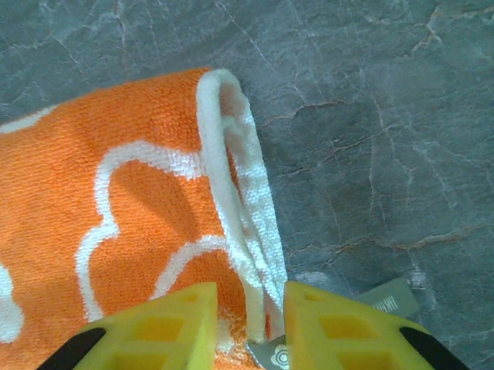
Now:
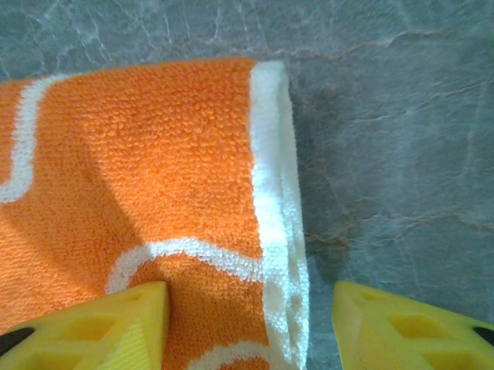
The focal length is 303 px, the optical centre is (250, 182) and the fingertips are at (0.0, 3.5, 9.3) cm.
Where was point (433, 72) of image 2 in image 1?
[331, 132]
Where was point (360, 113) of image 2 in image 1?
[282, 169]
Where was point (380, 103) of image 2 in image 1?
[295, 160]
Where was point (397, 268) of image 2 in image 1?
[334, 286]
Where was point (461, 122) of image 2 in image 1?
[361, 168]
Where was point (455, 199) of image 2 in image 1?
[369, 228]
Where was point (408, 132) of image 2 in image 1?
[321, 179]
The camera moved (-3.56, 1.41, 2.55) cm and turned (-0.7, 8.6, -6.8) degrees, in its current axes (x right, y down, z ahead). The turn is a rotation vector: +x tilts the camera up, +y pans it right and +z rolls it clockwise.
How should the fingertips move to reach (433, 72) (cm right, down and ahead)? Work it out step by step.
In image 1: (331, 132)
Lens distortion: small
With the camera's turn undone = (331, 132) rotated by (0.7, -8.6, 6.8) degrees = (289, 137)
Disparity in x = 289 - 433 = -144 px
Pixels from centre = 289 - 250 = 39 px
Depth = (focal length · move right - pixels from centre · move ahead) / disparity = (303 · (-3.56) - 39 · 2.55) / (-144) = (-1078.68 - 99.45) / (-144) = -1178.13 / (-144) = 8.2 cm
Right of the camera = (x - centre x) · depth / focal length = (433 - 250) · 8.2 / 303 = 5.0 cm
Down from the camera = (y - centre y) · depth / focal length = (72 - 182) · 8.2 / 303 = -3.0 cm
From the fingertips = (right, down, depth) - fingertips = (5.0, -3.0, 8.2) - (0.0, 3.5, 9.3) = (5.0, -6.5, -1.1) cm
Between the fingers? no
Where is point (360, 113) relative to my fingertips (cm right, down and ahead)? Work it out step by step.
In image 1: (282, 169)
Lens distortion: small
With the camera's turn undone = (282, 169) rotated by (0.7, -8.6, 6.8) degrees = (238, 167)
Disparity in x = 238 - 360 = -122 px
Pixels from centre = 238 - 250 = -12 px
Depth = (focal length · move right - pixels from centre · move ahead) / disparity = (303 · (-3.56) - (-12) · 2.55) / (-122) = (-1078.68 - (-30.6)) / (-122) = -1048.08 / (-122) = 8.6 cm
Right of the camera = (x - centre x) · depth / focal length = (360 - 250) · 8.6 / 303 = 3.1 cm
Down from the camera = (y - centre y) · depth / focal length = (113 - 182) · 8.6 / 303 = -2.0 cm
From the fingertips = (right, down, depth) - fingertips = (3.1, -2.0, 8.6) - (0.0, 3.5, 9.3) = (3.1, -5.5, -0.7) cm
Between the fingers? no
